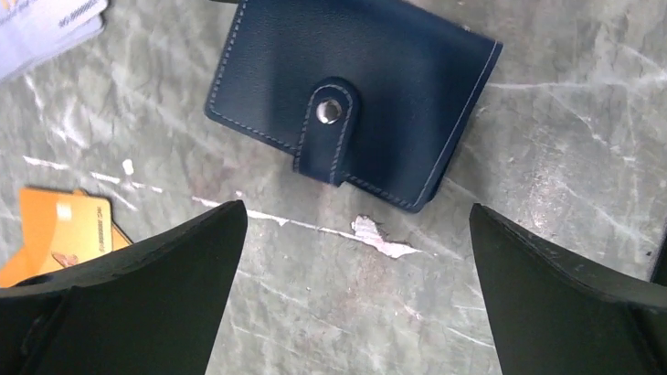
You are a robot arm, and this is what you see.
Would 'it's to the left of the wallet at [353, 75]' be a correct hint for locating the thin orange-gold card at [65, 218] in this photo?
Yes
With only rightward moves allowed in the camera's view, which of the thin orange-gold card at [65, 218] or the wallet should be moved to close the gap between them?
The thin orange-gold card
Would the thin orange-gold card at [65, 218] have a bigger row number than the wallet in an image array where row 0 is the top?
Yes
